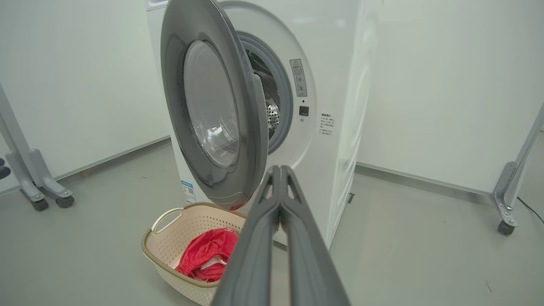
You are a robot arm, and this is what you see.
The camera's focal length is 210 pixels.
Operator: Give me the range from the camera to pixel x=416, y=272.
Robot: Looks like 0.586 meters.
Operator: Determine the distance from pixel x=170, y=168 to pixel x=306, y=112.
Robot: Estimated: 0.951 meters.
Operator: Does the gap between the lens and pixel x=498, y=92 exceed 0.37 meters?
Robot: Yes
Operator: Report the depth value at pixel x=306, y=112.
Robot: Looks like 0.456 meters.
